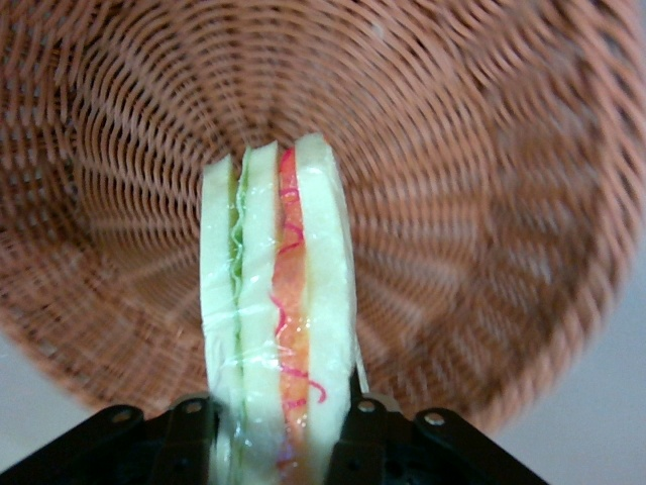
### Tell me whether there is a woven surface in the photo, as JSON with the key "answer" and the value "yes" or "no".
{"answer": "yes"}

### Which one is deeper in the image, the basket at column 486, row 152 or the point at column 44, row 440?
point at column 44, row 440

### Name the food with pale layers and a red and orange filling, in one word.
Sandwich

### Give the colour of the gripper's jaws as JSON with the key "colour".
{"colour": "black"}

### What's the camera depth reading for the point at column 97, row 201 in cm?
20.7

### Which is nearer to the camera, would you say: the point at column 487, row 148 or the point at column 558, row 108?
point at column 558, row 108

